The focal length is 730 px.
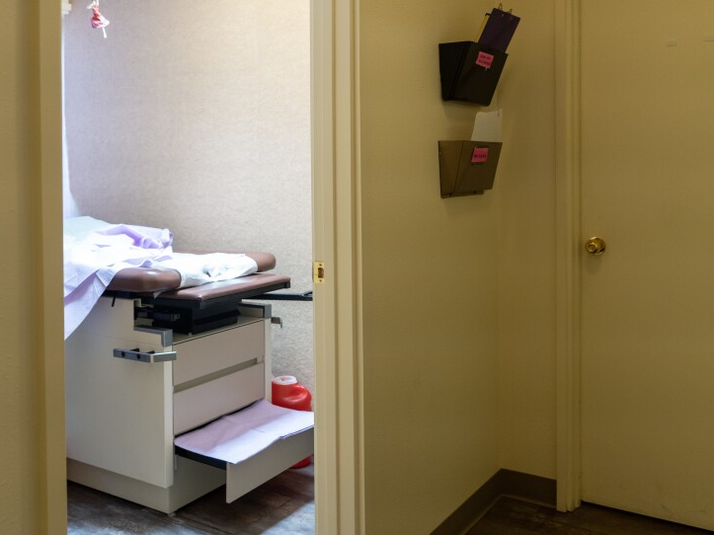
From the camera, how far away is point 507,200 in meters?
2.79

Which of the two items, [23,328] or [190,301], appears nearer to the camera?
[23,328]

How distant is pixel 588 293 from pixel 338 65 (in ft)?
4.47

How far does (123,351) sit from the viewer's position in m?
2.65

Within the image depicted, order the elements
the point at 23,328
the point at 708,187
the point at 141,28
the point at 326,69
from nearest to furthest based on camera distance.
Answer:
1. the point at 23,328
2. the point at 326,69
3. the point at 708,187
4. the point at 141,28

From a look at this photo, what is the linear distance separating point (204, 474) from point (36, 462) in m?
1.81

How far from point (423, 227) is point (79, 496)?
1765 millimetres

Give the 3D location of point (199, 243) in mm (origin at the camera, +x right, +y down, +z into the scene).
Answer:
(-798, -123, 3720)

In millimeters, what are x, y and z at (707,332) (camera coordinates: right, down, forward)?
(1190, 220, 2496)

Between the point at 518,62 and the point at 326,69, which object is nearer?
the point at 326,69

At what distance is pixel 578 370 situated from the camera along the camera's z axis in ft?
8.92

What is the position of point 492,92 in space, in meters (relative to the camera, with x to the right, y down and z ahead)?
(0.46, -0.60, 2.51)

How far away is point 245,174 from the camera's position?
3.53 metres

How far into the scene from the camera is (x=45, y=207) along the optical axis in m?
1.10

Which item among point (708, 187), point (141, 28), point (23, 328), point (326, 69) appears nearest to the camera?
point (23, 328)

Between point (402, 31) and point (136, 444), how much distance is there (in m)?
1.74

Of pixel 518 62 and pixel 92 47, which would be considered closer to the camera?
pixel 518 62

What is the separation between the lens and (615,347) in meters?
2.66

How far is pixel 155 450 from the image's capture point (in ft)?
8.66

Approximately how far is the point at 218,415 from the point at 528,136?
1598mm

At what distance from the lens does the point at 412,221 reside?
2165 millimetres

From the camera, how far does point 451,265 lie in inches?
95.6

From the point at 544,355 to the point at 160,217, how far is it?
2126mm
